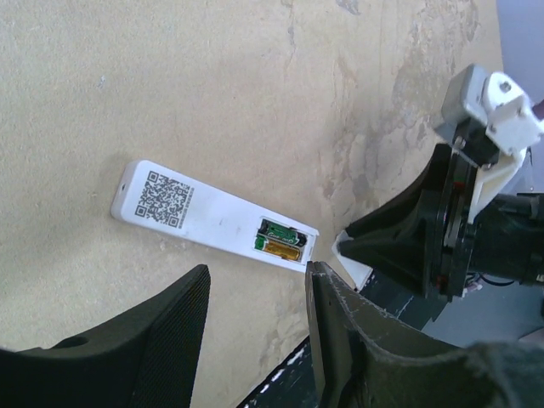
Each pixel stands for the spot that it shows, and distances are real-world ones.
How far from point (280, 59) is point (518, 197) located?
0.632ft

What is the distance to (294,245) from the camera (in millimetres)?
272

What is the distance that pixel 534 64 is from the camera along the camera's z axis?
1.874 ft

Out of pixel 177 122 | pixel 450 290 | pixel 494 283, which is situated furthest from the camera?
pixel 494 283

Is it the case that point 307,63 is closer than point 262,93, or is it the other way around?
point 262,93

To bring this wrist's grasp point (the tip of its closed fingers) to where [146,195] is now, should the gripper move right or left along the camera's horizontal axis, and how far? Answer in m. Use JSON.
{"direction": "left", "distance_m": 0.064}

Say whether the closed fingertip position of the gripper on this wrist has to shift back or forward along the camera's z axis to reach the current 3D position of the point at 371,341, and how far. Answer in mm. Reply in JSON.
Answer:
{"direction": "back", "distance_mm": 77}

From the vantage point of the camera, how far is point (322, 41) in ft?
1.00

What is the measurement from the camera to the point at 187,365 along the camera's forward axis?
10.7cm

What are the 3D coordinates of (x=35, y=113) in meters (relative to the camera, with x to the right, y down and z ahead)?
(-0.117, -0.045, 0.183)

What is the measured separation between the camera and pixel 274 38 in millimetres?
274

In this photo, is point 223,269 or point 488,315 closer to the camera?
point 223,269

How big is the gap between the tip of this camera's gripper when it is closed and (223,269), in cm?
11.5

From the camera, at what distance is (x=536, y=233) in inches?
8.35

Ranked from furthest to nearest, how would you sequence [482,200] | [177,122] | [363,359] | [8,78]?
1. [177,122]
2. [482,200]
3. [8,78]
4. [363,359]

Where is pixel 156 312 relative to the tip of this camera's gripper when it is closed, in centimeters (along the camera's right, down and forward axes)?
(-2.5, 0.2, -5.6)

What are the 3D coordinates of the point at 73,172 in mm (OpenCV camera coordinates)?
(-105, -17, 195)

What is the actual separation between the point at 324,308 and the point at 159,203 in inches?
4.95

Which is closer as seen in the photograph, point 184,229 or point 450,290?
point 184,229

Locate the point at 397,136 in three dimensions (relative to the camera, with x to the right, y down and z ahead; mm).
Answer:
(134, -72, 385)

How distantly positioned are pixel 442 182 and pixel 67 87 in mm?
232

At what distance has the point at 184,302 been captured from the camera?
0.338ft

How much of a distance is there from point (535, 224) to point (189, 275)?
0.682 feet

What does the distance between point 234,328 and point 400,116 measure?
10.90 inches

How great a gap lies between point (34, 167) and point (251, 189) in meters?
0.13

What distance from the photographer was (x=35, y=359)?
0.04m

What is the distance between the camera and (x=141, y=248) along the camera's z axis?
220 millimetres
